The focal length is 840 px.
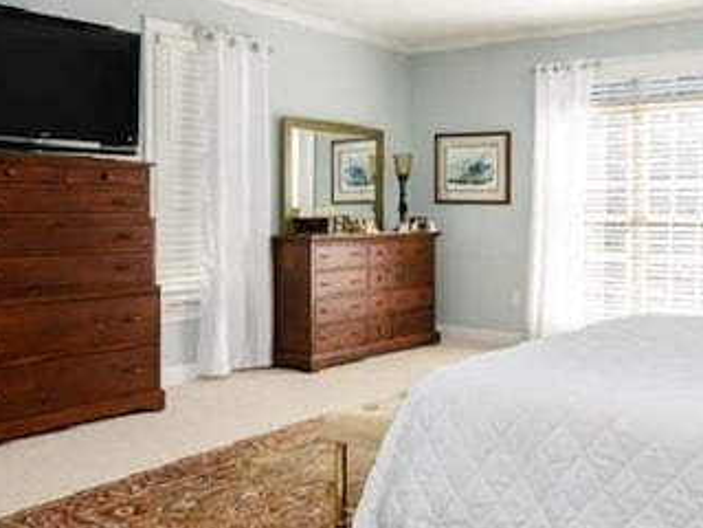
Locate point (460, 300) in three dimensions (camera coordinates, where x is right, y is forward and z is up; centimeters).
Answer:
(96, 730, -32)

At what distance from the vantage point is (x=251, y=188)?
6.09 metres

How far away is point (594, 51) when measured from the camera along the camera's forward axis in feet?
20.8

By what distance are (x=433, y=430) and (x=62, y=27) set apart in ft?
11.5

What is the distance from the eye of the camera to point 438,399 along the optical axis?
2401 mm

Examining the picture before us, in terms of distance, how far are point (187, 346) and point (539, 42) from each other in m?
3.58

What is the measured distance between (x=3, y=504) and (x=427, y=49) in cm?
508

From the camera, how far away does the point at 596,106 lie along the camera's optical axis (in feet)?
20.8

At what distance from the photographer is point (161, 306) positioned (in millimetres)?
5468

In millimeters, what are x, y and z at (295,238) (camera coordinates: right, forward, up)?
(-383, 6148, 188)

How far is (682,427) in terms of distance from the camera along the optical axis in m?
1.96

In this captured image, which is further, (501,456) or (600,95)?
(600,95)

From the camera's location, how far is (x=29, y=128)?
4750 mm

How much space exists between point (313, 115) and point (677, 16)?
289 cm

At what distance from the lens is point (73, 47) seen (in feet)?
16.1

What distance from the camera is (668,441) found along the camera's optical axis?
1.97m

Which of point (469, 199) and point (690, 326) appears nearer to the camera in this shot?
point (690, 326)

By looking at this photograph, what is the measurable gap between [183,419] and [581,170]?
3489mm

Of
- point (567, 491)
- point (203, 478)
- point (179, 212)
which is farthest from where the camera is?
point (179, 212)

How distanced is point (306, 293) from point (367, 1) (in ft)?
6.93

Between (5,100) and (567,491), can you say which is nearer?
(567,491)

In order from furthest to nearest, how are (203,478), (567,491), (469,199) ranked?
1. (469,199)
2. (203,478)
3. (567,491)

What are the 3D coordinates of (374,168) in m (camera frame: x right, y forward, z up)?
(0.21, 7.15, 0.81)
